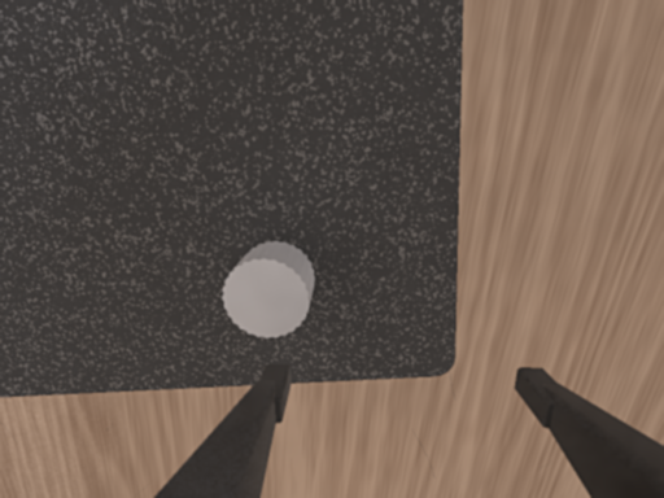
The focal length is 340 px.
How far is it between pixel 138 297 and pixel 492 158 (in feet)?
0.45

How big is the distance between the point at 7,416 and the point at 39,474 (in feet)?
0.12

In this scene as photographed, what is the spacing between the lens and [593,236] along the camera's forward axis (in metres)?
0.12

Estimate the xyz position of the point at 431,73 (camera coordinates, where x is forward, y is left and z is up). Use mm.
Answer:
(103, -30, 54)

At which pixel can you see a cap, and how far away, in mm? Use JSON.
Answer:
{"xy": [270, 289], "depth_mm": 106}

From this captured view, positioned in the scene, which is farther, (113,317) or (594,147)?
(113,317)

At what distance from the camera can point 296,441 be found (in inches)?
5.91

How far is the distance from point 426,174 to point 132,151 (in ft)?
0.33

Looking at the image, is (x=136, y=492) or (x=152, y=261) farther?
(x=136, y=492)

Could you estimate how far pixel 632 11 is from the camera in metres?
0.10

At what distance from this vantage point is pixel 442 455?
0.489ft

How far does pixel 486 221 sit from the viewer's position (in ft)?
0.38

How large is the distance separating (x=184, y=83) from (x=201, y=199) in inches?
1.45

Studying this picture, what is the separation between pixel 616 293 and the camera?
0.12 m

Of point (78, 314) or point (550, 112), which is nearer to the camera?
point (550, 112)

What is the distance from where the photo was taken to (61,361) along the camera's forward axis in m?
0.14

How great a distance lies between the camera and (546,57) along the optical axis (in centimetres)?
10.1

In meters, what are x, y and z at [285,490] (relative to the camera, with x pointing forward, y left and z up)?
(0.160, 0.022, -0.115)
